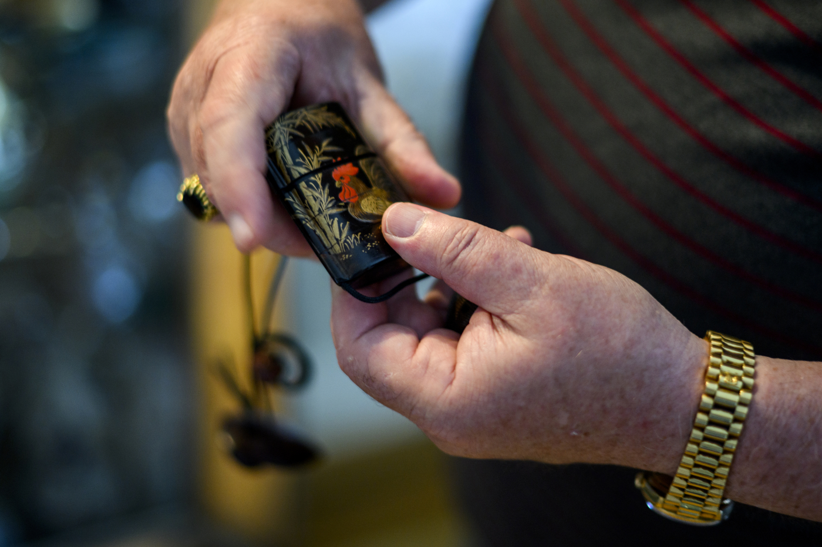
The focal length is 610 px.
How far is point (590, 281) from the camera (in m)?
0.217
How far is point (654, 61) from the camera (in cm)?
29.9
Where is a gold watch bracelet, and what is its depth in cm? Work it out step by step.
Pixel: (708, 439)
Endpoints: (680, 520), (741, 341)
Apparent size = √((741 − 680)² + (520 − 341)²) = 189 px
Physical size ≈ 6.9 cm
Depth = focal length × physical size ÷ apparent size = 610 × 6.9 ÷ 189 = 22.3 cm
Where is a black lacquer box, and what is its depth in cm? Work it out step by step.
Pixel: (334, 191)
Endpoints: (297, 109), (376, 280)
Apparent size = √((376 − 297)² + (280 − 109)²) = 188 px
Physical size ≈ 7.7 cm
Depth = focal length × physical size ÷ apparent size = 610 × 7.7 ÷ 188 = 25.0 cm
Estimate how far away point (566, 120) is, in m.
0.335
